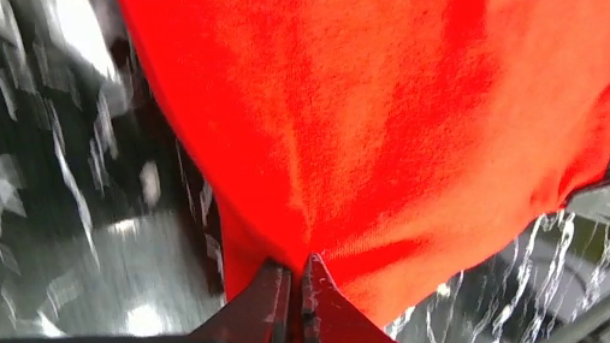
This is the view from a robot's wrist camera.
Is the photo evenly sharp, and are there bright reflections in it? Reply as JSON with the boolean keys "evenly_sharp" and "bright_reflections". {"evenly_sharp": false, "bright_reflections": true}
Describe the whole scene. A piece of bright fabric fills much of the view, over a dark, shiny surface with pale streaks. Dark gripper fingers reach in from the bottom edge, close to the fabric. Parts of the picture are blurred.
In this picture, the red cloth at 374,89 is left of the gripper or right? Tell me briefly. Should be right.
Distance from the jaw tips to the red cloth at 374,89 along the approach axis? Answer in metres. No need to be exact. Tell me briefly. 0.05 m forward.
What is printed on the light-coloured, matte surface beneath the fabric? The surface beneath the fabric is dark and shiny, with pale streaky markings, rather than light and matte.
